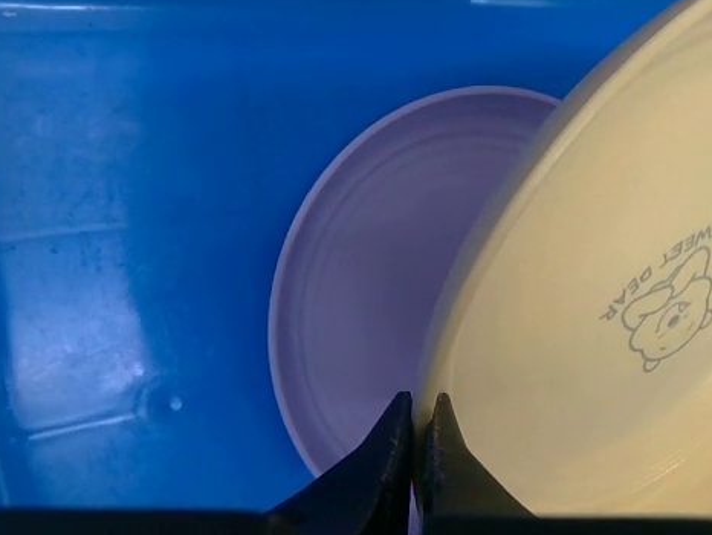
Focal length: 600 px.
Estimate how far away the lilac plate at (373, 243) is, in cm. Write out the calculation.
True size ≈ 14.8 cm
Edges: (291, 435), (460, 89)
Size in pixels = √((460 - 291)² + (435 - 89)²) = 385 px
Depth = focal length × true size / size in pixels = 600 × 14.8 / 385 = 23.1 cm
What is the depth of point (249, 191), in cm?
23.4
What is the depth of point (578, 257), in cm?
14.5
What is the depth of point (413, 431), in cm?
11.8
